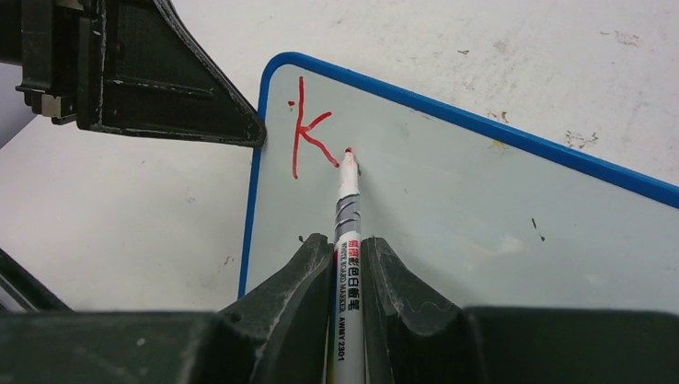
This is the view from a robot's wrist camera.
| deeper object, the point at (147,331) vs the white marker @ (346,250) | the white marker @ (346,250) |
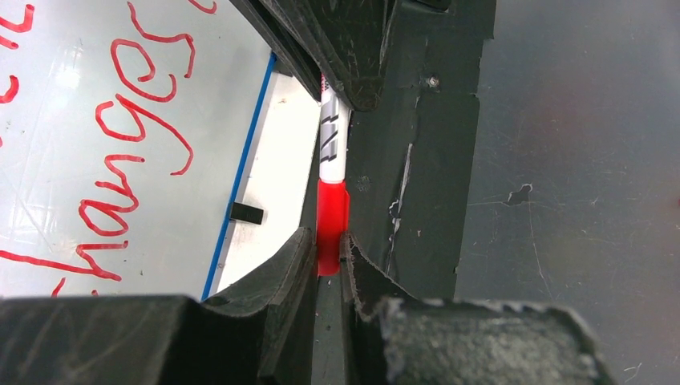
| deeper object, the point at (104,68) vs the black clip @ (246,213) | the black clip @ (246,213) |
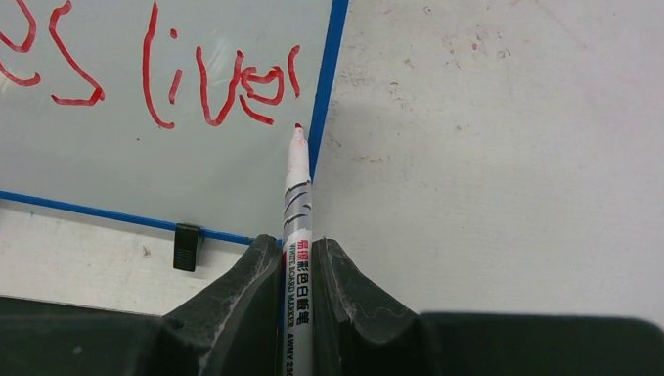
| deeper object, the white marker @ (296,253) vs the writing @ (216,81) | the writing |
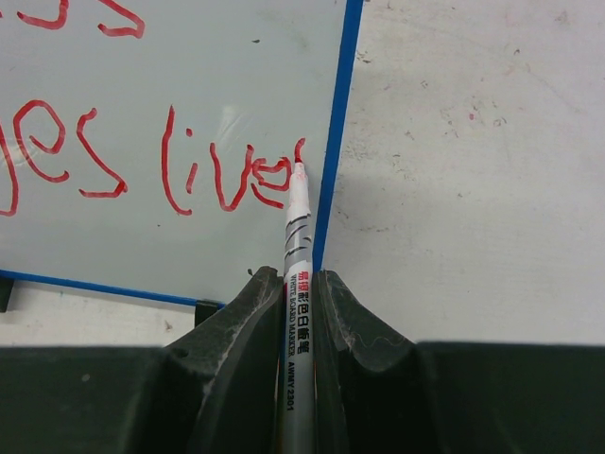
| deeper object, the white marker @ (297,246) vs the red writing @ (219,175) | the red writing |
